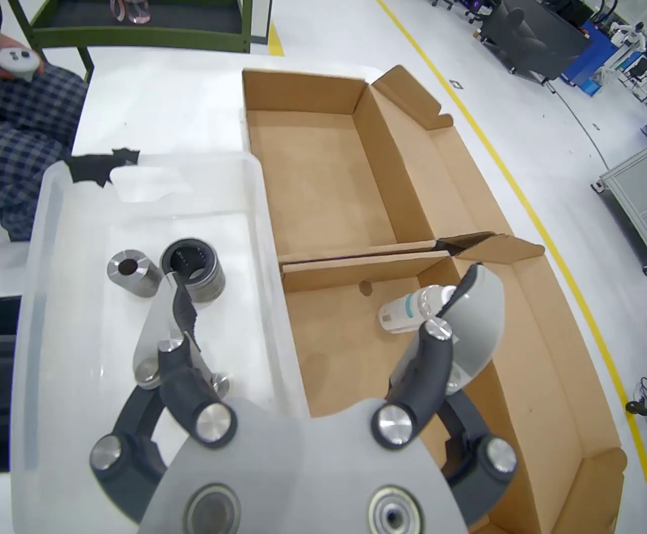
Question: How much farther off is the spot at <484, 64> than the spot at <505, 404>?
Answer: Around 215 cm.

Question: Tell me the distance from the viewpoint to the spot at <456, 70>.
Answer: Around 211 cm.

Question: distance camera the spot at <390, 207>
Answer: Around 38 cm.

Question: Please compare the spot at <289, 278> and the spot at <355, 321> and say which is nearer to the camera.
Answer: The spot at <289, 278>.

Question: So how far away from us is the spot at <202, 175> in this picture?
Answer: Around 27 cm.

